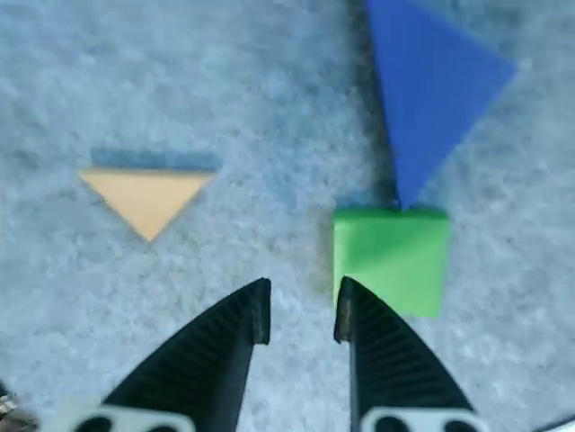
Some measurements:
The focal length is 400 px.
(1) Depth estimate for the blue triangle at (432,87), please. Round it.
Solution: 11 centimetres.
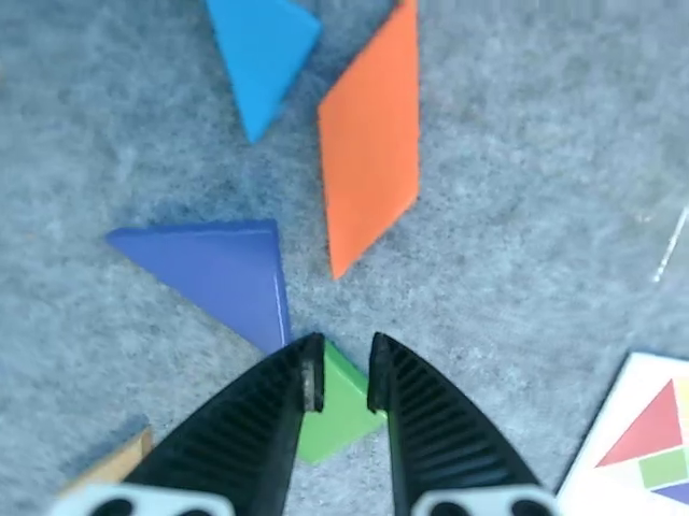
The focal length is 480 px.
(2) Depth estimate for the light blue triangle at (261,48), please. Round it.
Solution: 12 centimetres.
